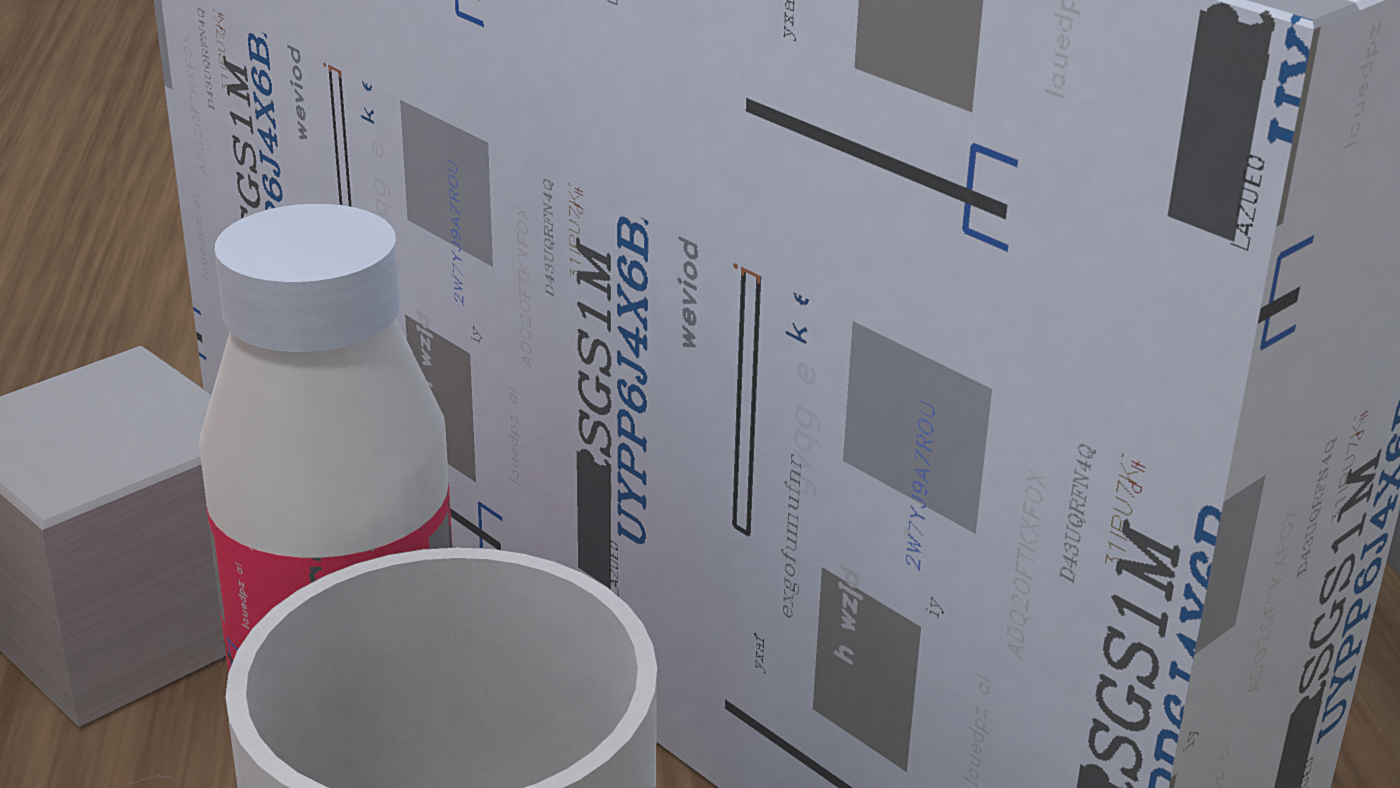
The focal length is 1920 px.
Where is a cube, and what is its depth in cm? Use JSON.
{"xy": [106, 534], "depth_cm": 38.6}
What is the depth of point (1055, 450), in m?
0.29
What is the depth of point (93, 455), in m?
0.40
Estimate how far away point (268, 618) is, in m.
0.31
